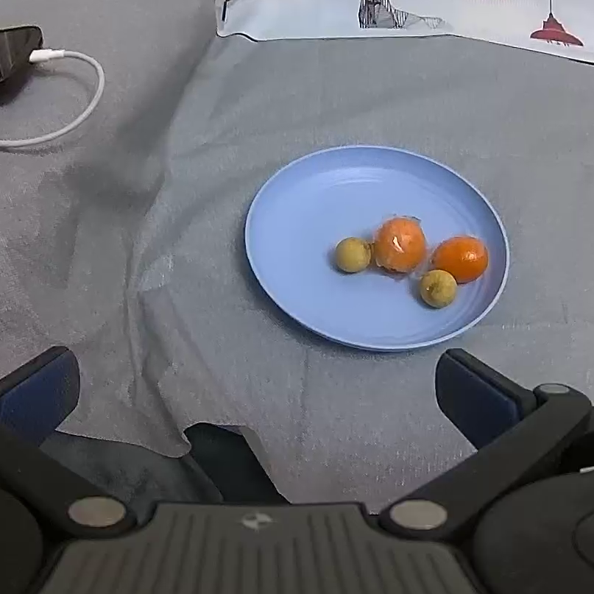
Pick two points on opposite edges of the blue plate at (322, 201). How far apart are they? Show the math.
Real size ≈ 19.8 cm
Opposite edges: (247, 214), (505, 282)
Apparent size = sqrt((505 - 247)^2 + (282 - 214)^2) = 267 px
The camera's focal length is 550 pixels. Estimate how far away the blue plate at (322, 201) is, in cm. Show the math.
Distance = focal length * real size / apparent size = 550 * 19.8 / 267 = 40.8 cm
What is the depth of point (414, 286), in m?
0.39
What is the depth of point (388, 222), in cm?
38.9
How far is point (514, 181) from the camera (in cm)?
46.5
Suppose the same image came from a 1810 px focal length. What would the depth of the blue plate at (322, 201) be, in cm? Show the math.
Distance = focal length * real size / apparent size = 1810 * 19.8 / 267 = 134.2 cm
